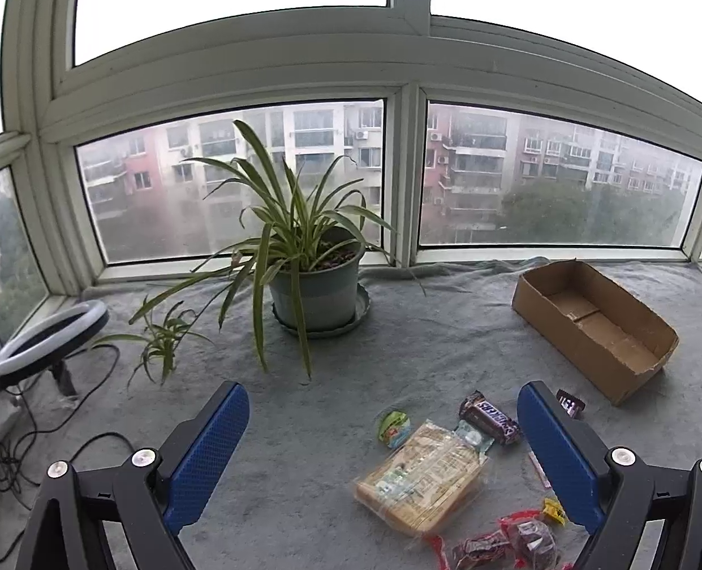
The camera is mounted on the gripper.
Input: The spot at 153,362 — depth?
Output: 443 millimetres.
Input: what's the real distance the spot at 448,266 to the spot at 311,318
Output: 292 millimetres.
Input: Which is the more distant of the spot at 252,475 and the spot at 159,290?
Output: The spot at 159,290.
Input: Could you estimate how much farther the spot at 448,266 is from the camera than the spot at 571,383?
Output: 242 millimetres.
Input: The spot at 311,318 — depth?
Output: 470 millimetres.
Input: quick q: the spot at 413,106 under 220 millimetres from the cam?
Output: No.
